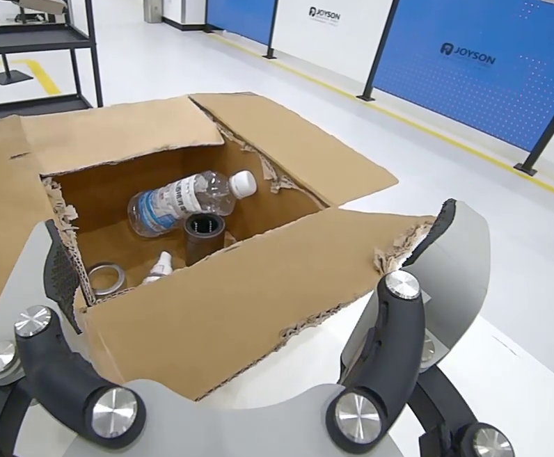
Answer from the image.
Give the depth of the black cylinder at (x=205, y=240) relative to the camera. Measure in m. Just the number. 0.40
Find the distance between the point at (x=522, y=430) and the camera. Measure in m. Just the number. 0.39
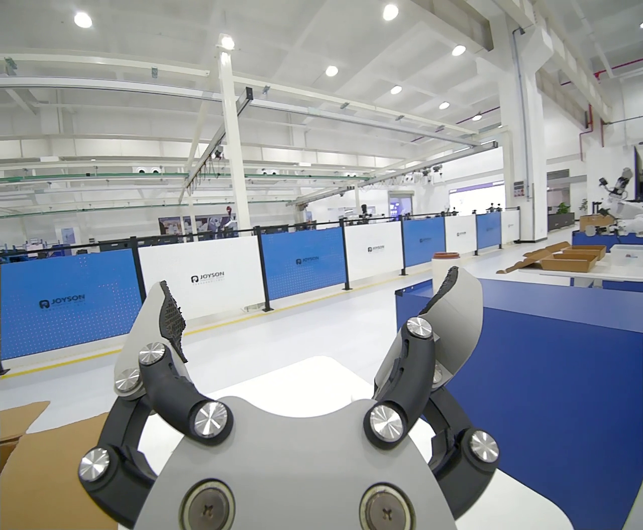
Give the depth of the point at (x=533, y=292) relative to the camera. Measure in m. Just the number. 0.69
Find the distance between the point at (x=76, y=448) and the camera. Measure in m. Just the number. 0.27
